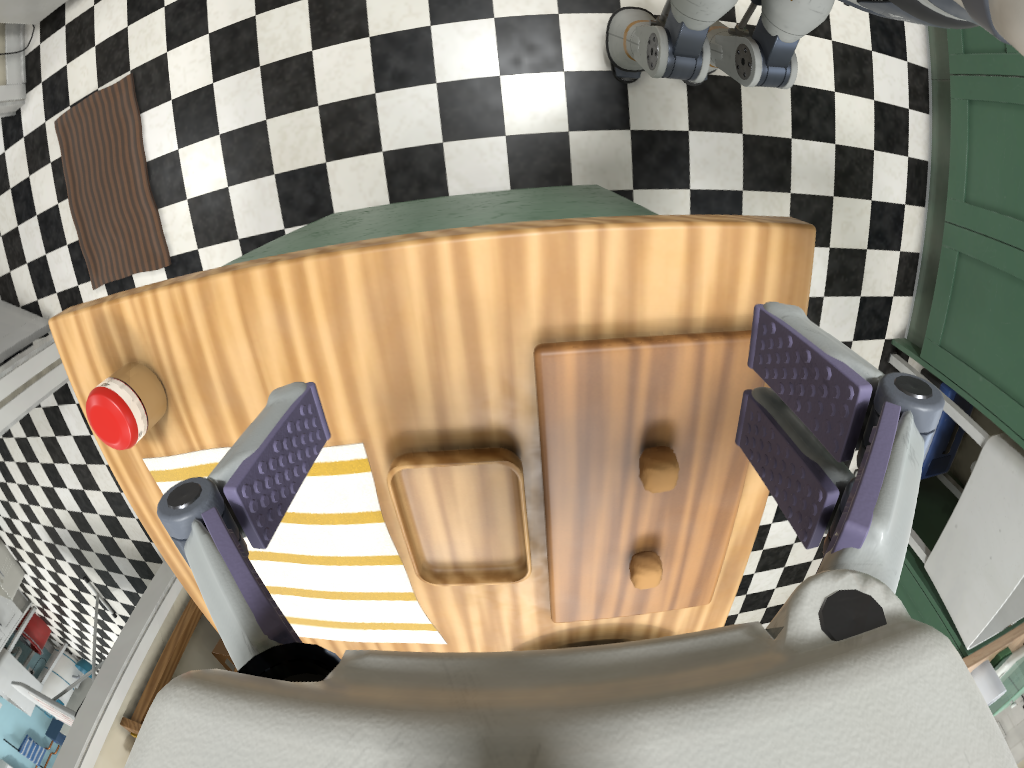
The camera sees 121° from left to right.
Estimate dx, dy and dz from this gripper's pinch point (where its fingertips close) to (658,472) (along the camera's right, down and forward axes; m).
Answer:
(0.101, 0.062, 0.211)

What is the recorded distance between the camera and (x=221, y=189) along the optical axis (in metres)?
1.10

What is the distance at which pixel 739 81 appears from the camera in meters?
0.68

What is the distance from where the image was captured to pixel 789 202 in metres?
1.11

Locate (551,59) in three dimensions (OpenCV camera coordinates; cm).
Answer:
(9.3, -76.8, 97.1)

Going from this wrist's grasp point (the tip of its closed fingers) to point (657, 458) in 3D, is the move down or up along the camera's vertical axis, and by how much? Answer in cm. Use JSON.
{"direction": "down", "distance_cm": 5.3}

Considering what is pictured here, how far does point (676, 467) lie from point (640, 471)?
0.03 m

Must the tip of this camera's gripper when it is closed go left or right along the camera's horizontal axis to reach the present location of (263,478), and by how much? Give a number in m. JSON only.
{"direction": "left", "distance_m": 0.062}

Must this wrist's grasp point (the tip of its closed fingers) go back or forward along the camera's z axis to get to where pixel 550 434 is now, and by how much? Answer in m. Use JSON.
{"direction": "forward", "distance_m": 0.230}

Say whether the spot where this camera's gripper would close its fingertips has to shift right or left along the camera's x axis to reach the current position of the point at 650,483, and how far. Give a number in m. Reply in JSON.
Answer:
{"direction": "right", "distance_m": 0.097}

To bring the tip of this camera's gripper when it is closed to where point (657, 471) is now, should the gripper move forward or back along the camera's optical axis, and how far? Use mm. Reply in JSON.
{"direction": "forward", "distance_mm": 211}

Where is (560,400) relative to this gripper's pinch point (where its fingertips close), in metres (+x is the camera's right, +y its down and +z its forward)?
(0.029, 0.009, 0.216)

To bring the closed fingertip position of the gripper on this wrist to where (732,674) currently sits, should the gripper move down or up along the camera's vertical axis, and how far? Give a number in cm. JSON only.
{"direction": "down", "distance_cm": 2.2}

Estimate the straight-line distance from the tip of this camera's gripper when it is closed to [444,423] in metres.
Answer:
0.25

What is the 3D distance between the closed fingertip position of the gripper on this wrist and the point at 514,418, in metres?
0.24

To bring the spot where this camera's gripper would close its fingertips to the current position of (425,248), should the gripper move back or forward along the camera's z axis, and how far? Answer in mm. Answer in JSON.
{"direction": "forward", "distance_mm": 181}

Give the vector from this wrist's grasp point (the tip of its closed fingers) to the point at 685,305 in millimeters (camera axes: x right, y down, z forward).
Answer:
(118, -58, 198)

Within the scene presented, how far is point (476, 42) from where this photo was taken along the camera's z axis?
951 mm

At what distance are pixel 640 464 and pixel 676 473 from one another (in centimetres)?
3.0

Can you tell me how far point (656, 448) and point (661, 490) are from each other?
0.106 ft
